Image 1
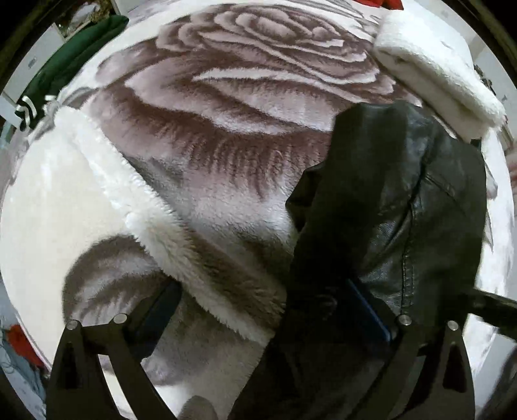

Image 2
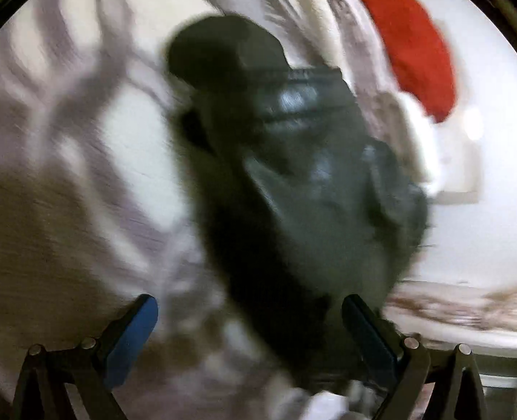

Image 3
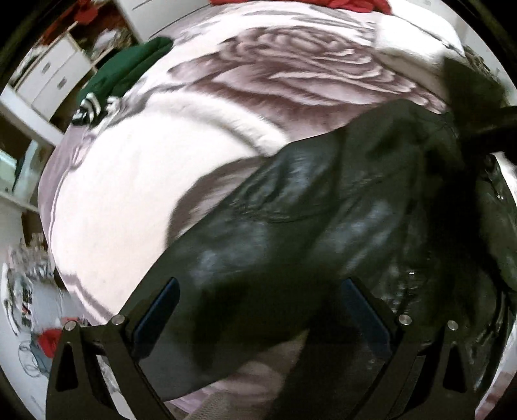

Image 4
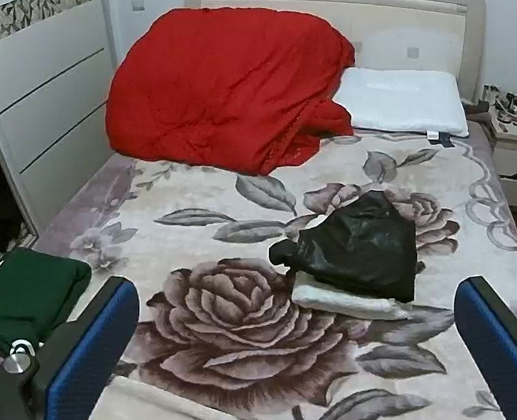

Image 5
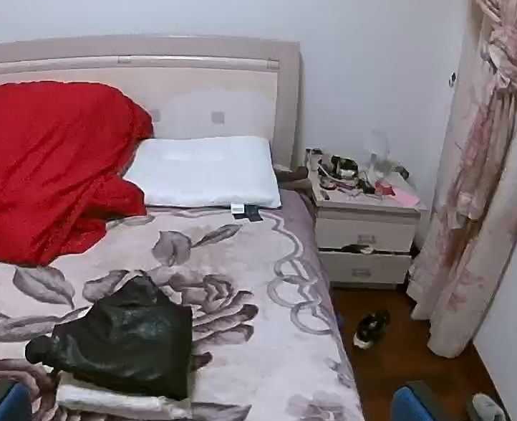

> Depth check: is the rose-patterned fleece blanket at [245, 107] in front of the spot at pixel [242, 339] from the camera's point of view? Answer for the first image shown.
No
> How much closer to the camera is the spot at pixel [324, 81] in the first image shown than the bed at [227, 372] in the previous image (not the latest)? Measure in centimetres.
59.9
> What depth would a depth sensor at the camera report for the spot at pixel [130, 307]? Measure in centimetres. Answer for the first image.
11.1
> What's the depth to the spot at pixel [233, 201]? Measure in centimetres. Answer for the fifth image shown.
152.4
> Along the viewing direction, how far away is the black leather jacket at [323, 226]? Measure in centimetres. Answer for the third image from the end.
15.4
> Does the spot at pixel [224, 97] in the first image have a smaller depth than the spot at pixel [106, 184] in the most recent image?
Yes
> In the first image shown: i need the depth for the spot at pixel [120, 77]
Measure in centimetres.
14.6
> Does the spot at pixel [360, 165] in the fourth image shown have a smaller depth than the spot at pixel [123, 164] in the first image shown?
No
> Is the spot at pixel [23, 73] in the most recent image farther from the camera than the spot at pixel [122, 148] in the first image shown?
Yes
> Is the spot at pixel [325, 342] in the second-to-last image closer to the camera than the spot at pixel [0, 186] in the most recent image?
Yes
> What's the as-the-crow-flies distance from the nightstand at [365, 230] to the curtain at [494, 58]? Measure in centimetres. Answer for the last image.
86.1
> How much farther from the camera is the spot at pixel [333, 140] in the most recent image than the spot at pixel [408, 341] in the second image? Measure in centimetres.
187.7
